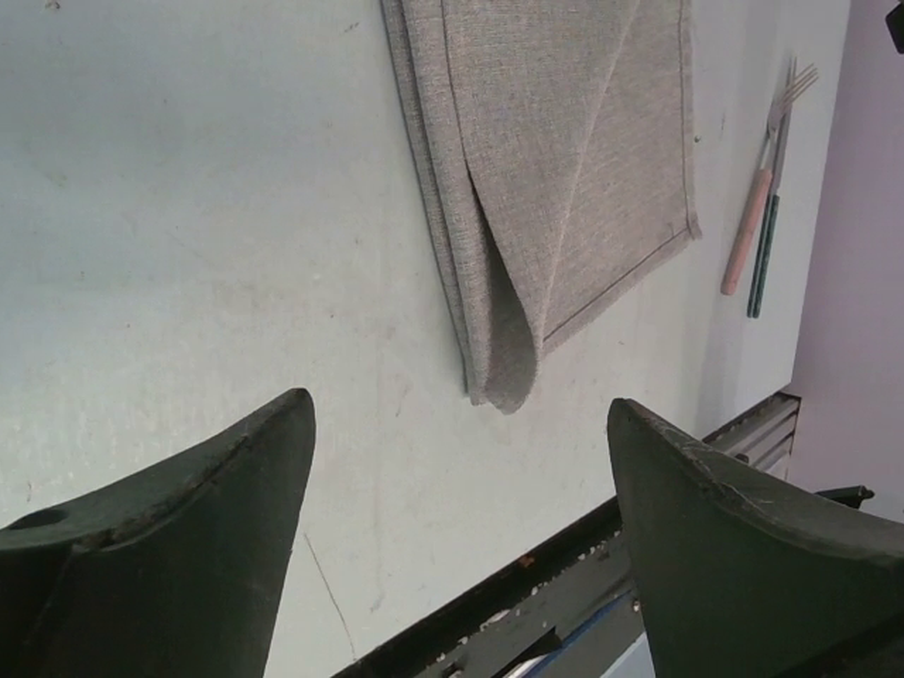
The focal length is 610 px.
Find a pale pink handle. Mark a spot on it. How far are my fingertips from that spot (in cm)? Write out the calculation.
Where the fingertips would meet: at (460, 414), depth ≈ 14.9 cm
Pale pink handle: at (756, 201), depth ≈ 52.4 cm
Forward = object depth − fingertip depth = 52.4 − 14.9 = 37.5 cm
Right of the fingertips ≈ 25.3 cm
Down from the fingertips ≈ -13.9 cm
Straight-line distance = √(forward² + right² + down²) = √(37.5² + 25.3² + (-13.9)²) = 47.3 cm
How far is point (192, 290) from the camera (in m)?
0.186
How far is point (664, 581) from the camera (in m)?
0.108
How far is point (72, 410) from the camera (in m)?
0.167
